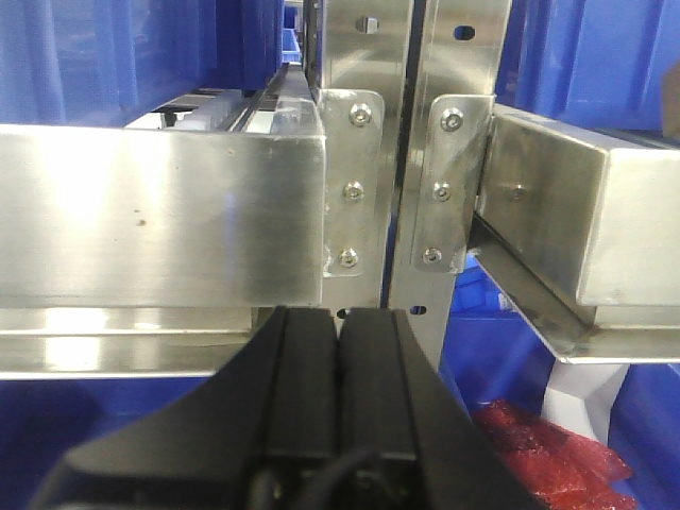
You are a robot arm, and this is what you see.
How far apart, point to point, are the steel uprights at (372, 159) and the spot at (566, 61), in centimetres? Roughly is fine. About 30 centimetres, straight-line.
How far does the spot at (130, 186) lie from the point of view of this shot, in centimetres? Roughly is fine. Approximately 19 centimetres.
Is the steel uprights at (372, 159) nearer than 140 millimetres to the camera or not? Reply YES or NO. NO.
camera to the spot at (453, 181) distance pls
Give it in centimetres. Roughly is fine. I'd estimate 34 centimetres.
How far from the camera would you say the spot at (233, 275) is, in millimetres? 207 millimetres from the camera.
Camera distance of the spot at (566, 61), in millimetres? Roughly 502 millimetres from the viewpoint.
